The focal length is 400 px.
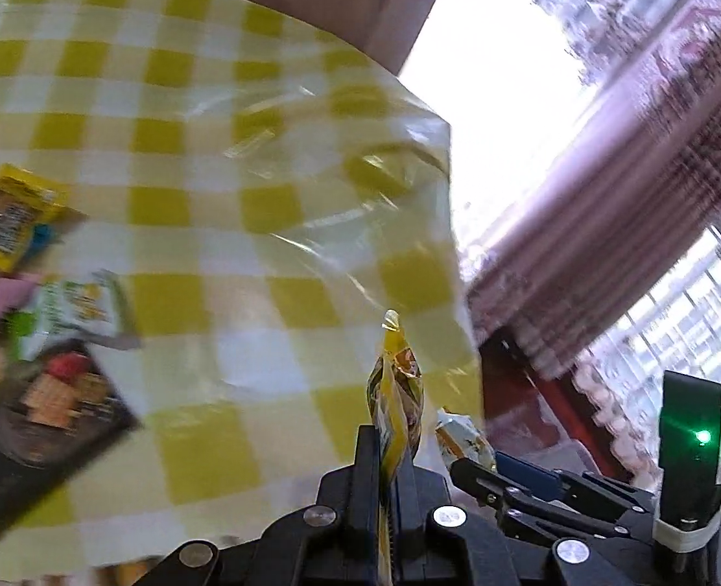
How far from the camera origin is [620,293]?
134.4 cm

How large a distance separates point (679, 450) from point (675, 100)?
1.107 m

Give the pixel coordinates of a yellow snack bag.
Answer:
[395, 398]

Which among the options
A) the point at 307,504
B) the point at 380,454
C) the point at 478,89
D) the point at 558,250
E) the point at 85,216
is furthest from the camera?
the point at 558,250

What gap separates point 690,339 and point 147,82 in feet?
6.610

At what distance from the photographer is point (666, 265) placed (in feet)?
3.964

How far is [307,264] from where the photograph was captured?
1.190 ft

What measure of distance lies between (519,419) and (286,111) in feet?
5.223

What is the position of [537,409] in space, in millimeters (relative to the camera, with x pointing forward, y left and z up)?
(1725, -849, -547)

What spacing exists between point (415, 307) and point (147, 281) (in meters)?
0.227

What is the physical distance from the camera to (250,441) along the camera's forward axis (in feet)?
0.726

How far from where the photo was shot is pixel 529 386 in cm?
180.6

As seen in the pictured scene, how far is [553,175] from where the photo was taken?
37.87 inches

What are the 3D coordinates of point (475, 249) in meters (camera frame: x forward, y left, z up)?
(1.166, -0.345, 0.134)

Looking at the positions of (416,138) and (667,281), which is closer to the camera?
(416,138)

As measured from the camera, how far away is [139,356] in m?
0.218

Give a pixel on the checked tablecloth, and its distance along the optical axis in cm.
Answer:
(230, 210), 35.9 cm

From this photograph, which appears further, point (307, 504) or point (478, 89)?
point (478, 89)

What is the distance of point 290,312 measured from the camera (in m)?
0.313
